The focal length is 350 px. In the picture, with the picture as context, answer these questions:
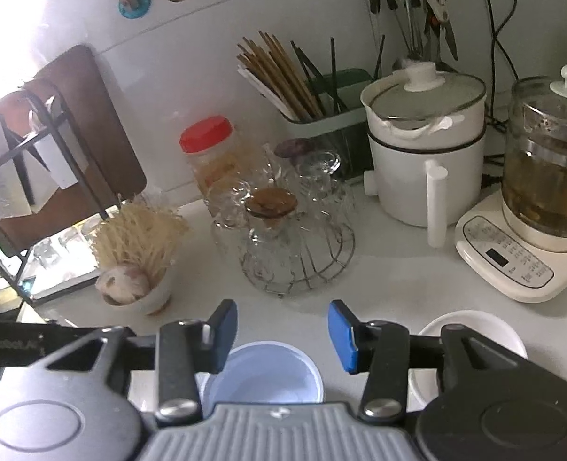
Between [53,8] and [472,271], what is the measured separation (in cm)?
77.2

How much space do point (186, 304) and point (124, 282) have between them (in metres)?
0.105

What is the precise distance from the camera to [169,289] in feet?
1.540

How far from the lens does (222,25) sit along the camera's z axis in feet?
1.621

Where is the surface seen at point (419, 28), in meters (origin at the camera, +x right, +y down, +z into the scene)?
(0.221, -0.325, 0.461)

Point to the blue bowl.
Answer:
(261, 372)

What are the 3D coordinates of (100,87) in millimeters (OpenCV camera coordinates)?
(-311, -242, 495)

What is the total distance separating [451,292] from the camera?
38.3 cm

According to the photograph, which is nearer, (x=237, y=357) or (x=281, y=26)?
(x=237, y=357)

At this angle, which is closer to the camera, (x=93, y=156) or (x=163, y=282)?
(x=163, y=282)

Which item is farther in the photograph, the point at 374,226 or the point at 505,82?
the point at 505,82

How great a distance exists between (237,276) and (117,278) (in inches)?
6.89

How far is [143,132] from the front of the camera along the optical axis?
1.900 feet

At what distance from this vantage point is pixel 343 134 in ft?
1.759

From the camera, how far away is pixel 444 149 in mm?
378

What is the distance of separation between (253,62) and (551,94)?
0.398 m

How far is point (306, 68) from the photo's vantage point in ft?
1.738

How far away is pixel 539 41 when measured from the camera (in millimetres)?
559
